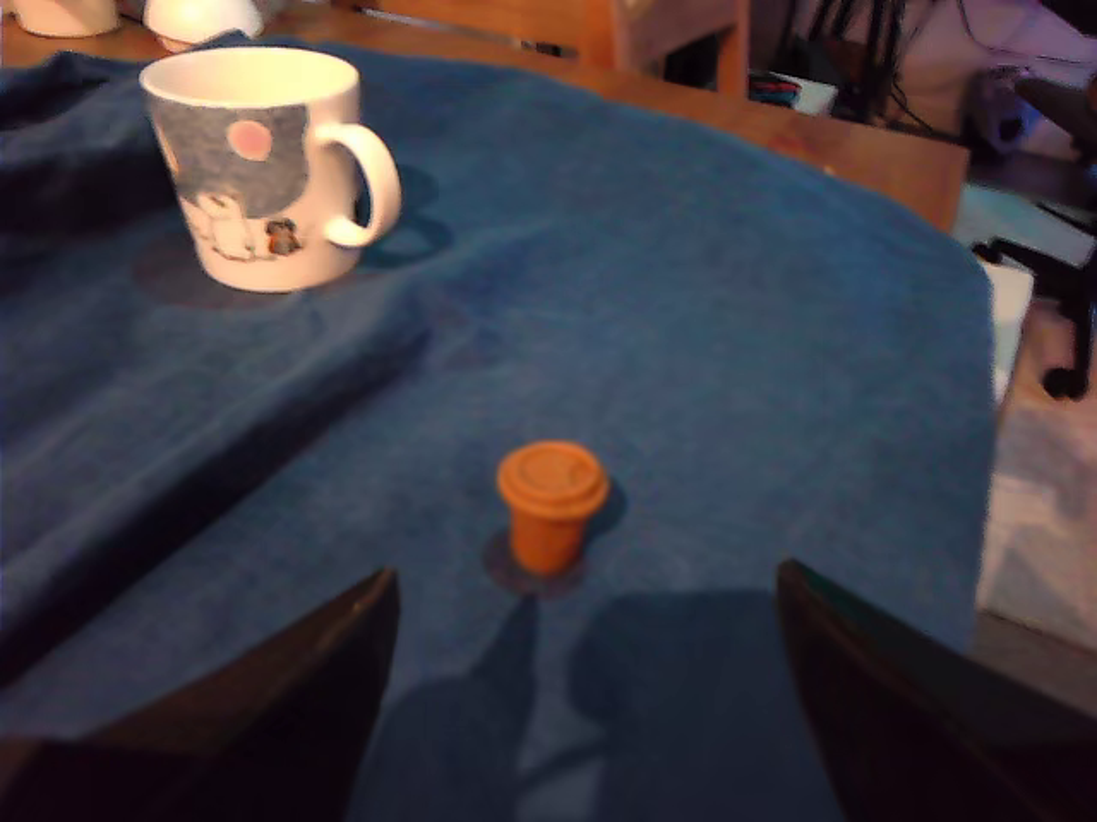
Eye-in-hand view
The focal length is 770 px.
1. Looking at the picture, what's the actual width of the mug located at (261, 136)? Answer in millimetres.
81 mm
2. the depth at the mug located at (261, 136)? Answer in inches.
11.4 in
